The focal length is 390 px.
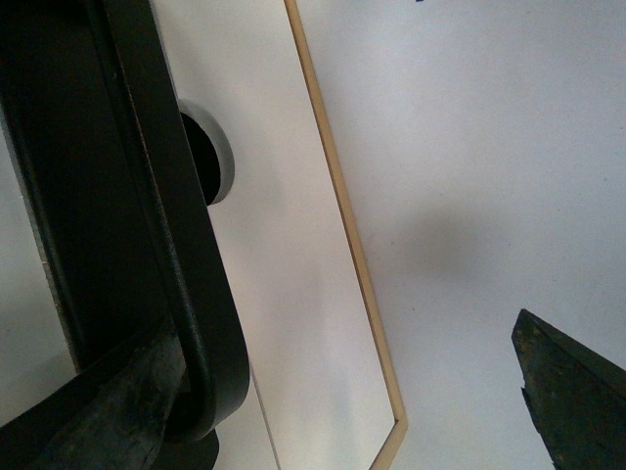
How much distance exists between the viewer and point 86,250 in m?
0.10

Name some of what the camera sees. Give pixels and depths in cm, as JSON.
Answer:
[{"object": "notch", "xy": [218, 156], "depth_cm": 15.8}, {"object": "handle", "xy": [171, 216], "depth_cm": 8.6}]

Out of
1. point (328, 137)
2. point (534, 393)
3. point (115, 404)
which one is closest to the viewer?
point (115, 404)

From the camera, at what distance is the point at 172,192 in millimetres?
88

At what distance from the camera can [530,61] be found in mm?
186

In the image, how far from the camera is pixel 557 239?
192mm

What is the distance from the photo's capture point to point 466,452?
23.9cm

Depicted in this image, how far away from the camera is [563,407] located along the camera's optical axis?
8.2 centimetres

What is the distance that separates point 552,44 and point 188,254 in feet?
0.63

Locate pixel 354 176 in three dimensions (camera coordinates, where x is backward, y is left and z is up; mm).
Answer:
(-245, -26, 40)

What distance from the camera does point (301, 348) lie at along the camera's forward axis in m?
0.18

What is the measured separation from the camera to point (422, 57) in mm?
211

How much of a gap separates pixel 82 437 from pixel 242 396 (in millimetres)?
38

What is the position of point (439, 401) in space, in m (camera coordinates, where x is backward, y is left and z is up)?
(-0.241, -0.079, -0.100)

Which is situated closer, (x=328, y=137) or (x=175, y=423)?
(x=175, y=423)

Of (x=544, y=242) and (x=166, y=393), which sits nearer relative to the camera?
(x=166, y=393)

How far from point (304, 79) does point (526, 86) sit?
12.2 cm

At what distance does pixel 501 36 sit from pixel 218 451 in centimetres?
21.8
